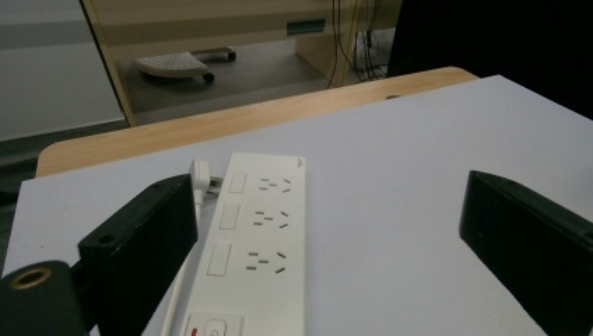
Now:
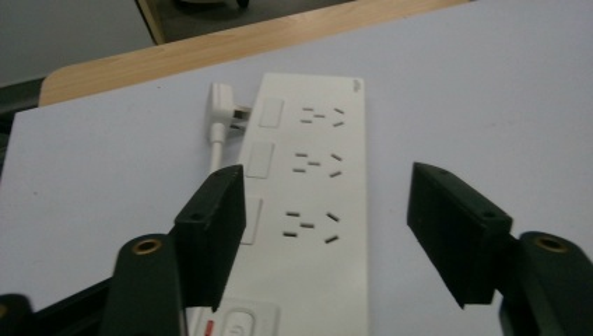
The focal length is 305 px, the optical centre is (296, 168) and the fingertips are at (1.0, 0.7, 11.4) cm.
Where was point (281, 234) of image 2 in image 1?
[245, 268]
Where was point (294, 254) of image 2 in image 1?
[253, 281]
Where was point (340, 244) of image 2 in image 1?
[286, 273]
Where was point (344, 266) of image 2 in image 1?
[288, 288]
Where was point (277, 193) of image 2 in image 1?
[242, 240]
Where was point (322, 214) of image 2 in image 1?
[274, 254]
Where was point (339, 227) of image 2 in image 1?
[285, 262]
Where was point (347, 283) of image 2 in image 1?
[290, 299]
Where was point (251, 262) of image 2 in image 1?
[222, 288]
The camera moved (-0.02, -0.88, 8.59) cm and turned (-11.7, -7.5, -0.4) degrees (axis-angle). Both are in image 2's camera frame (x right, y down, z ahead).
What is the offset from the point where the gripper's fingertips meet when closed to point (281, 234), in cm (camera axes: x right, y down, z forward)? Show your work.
In image 1: (245, 268)
Lens distortion: small
Corrected for the turn = (245, 268) rotated by (11.7, 7.5, 0.4) degrees = (286, 201)
Shift in y = 201 − 234 = -33 px
Pixels from centre = 201 − 168 = 33 px
Depth = (focal length × move down − pixels from centre × move ahead) ÷ shift = (305 × (-0.88) − 33 × 8.59) ÷ (-33) = (-268.4 − 283.47) ÷ (-33) = -551.87 ÷ (-33) = 16.7 cm
Right of the camera = (x − centre x) × depth ÷ focal length = (281 − 296) × 16.7 ÷ 305 = -0.8 cm
Down from the camera = (y − centre y) × depth ÷ focal length = (234 − 168) × 16.7 ÷ 305 = 3.6 cm
Offset = (right, down, depth) − fingertips = (-0.8, 3.6, 16.7) − (1.0, 0.7, 11.4) = (-1.8, 2.9, 5.3) cm
Would closing now pinch that exact spot? no
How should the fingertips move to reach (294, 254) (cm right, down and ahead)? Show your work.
In image 1: (253, 281)
Lens distortion: small
Corrected for the turn = (253, 281) rotated by (11.7, 7.5, 0.4) degrees = (294, 213)
Shift in y = 213 − 254 = -41 px
Pixels from centre = 213 − 168 = 45 px
Depth = (focal length × move down − pixels from centre × move ahead) ÷ shift = (305 × (-0.88) − 45 × 8.59) ÷ (-41) = (-268.4 − 386.55) ÷ (-41) = -654.95 ÷ (-41) = 16.0 cm
Right of the camera = (x − centre x) × depth ÷ focal length = (294 − 296) × 16.0 ÷ 305 = -0.1 cm
Down from the camera = (y − centre y) × depth ÷ focal length = (254 − 168) × 16.0 ÷ 305 = 4.5 cm
Offset = (right, down, depth) − fingertips = (-0.1, 4.5, 16.0) − (1.0, 0.7, 11.4) = (-1.1, 3.8, 4.6) cm
Would closing now pinch that exact spot? no
